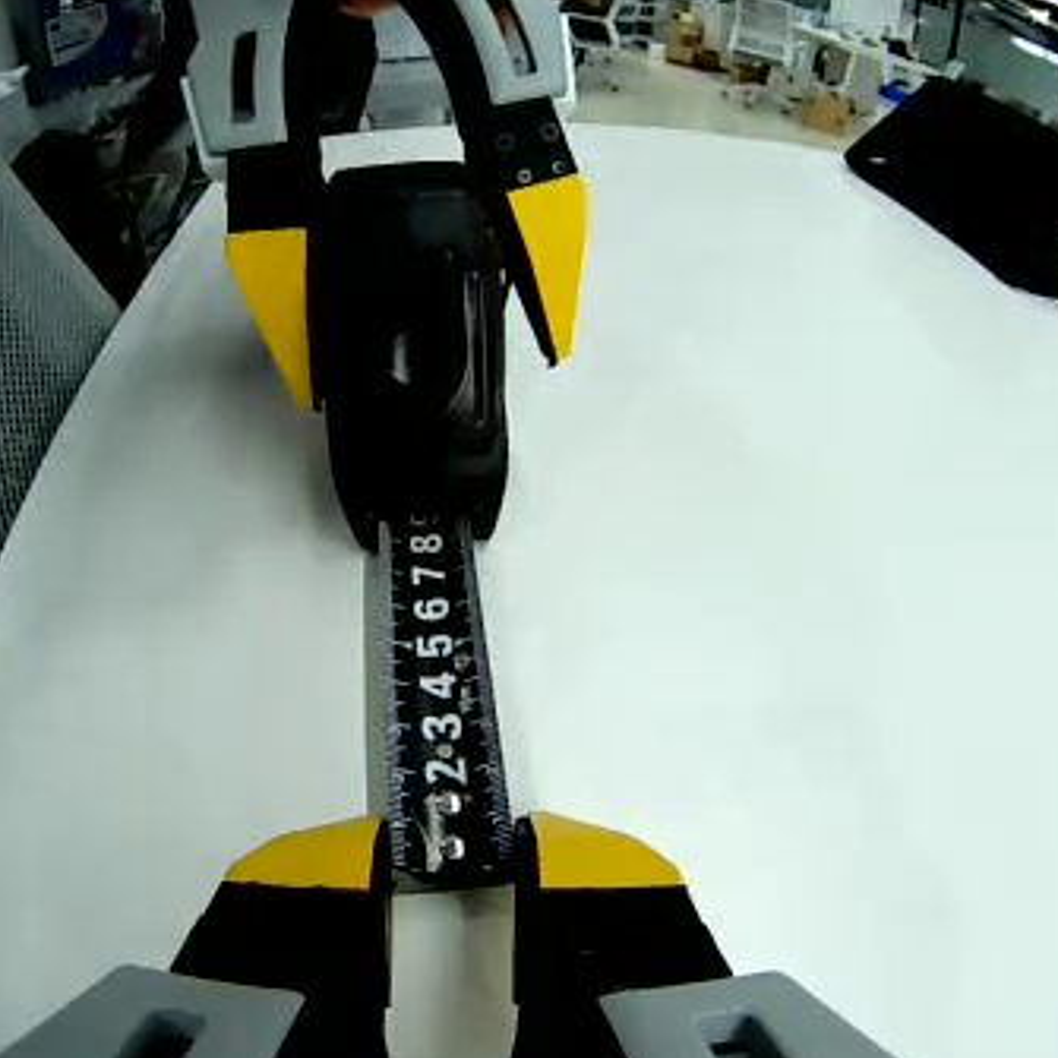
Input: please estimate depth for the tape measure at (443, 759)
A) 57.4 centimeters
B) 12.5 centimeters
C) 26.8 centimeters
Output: B
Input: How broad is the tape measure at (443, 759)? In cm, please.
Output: 2.3 centimeters.
